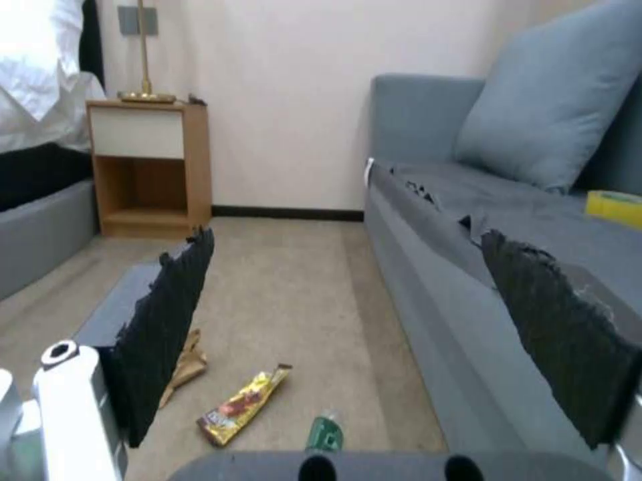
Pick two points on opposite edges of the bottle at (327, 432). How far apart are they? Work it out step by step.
Actual size ≈ 6.0 cm
Edge pixels: (310, 431), (343, 434)
Size in pixels = √((343 - 310)² + (434 - 431)²) = 33 px
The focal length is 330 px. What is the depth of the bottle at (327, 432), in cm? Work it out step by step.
Depth = focal length · actual size / size in pixels = 330 · 6.0 / 33 = 60.0 cm
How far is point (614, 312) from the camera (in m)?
0.078
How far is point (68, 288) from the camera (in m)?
1.057
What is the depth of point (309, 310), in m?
1.025
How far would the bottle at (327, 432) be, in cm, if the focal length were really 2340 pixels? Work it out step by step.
Depth = focal length · actual size / size in pixels = 2340 · 6.0 / 33 = 425.5 cm
